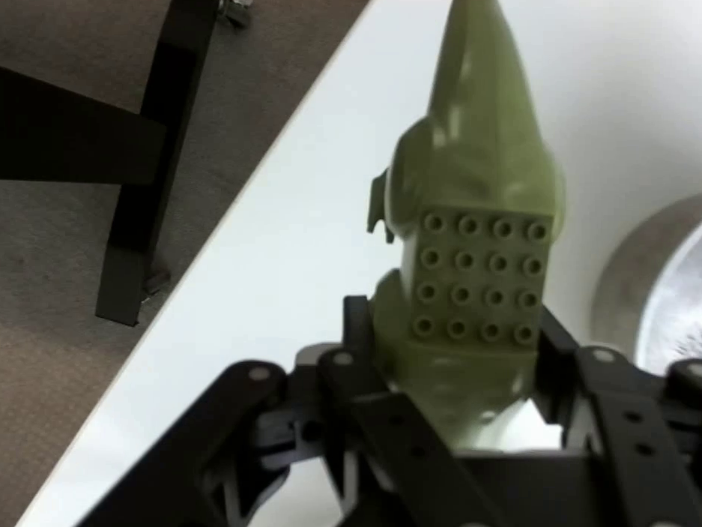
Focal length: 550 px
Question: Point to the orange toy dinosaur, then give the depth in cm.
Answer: I'd need a view that shows the orange toy dinosaur, and this one doesn't.

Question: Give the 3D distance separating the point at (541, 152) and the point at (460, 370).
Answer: Approximately 5.6 centimetres.

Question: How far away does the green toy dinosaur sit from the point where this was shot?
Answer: Estimated at 13.3 centimetres.

